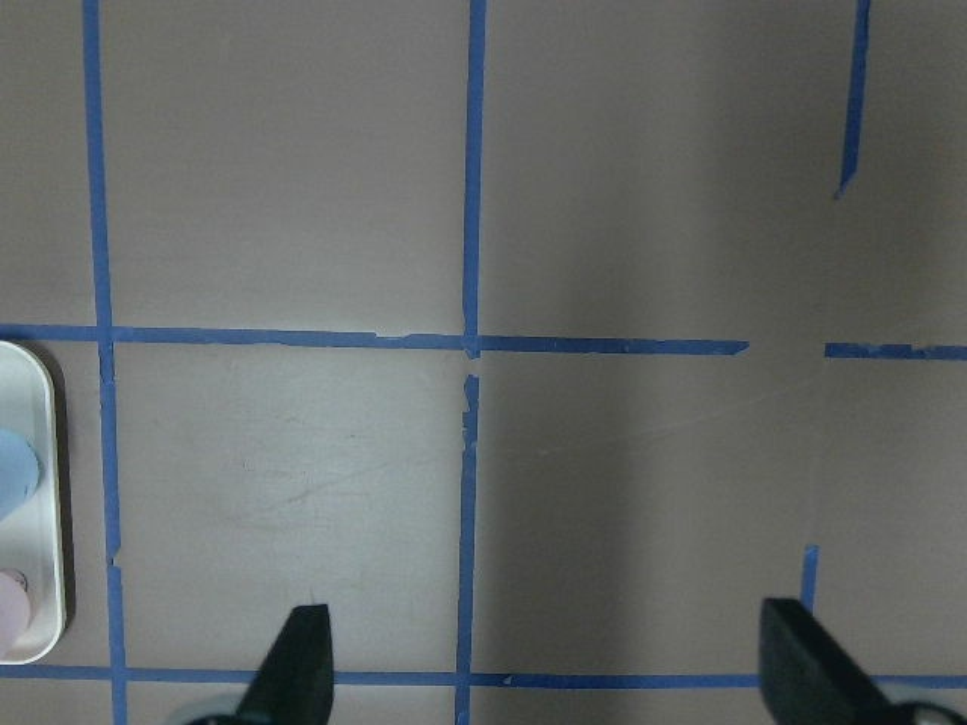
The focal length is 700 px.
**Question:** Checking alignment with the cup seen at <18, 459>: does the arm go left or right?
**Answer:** Left, judging by the image.

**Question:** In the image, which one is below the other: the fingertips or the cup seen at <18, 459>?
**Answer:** In the image, the fingertips are below the cup seen at <18, 459>.

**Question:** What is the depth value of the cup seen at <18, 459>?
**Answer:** Estimated at 44.8 cm.

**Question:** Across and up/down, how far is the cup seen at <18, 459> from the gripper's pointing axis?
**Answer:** It's 31.6 cm to the left and 3.6 cm down.

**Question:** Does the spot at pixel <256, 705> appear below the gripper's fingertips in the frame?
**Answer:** Yes.

